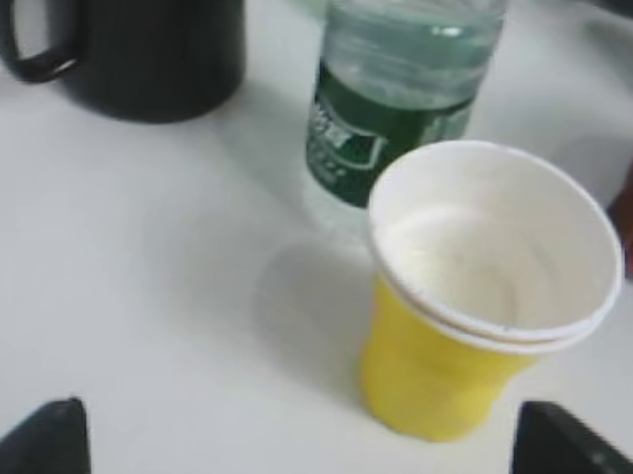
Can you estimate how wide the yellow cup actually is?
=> 64 mm
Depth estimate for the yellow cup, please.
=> 260 mm
